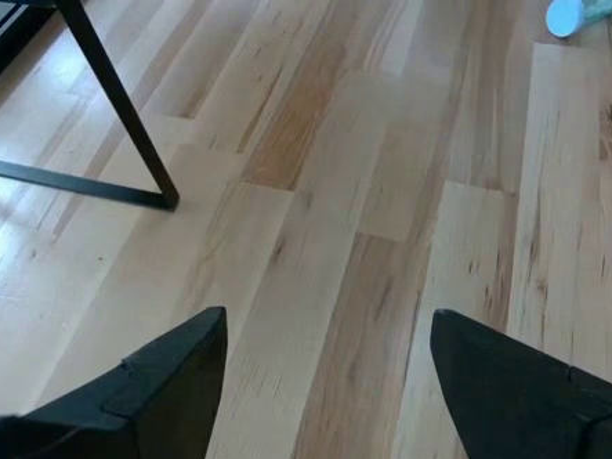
The white cap @ (565,26): how do the jaws need to move on all three axes to get there?
Options: 18 centimeters to the left / 10 centimeters down / 26 centimeters forward | 18 centimeters to the left / 10 centimeters up / 26 centimeters forward | 18 centimeters to the right / 10 centimeters down / 26 centimeters forward | 18 centimeters to the right / 10 centimeters up / 26 centimeters forward
Answer: 18 centimeters to the right / 10 centimeters up / 26 centimeters forward
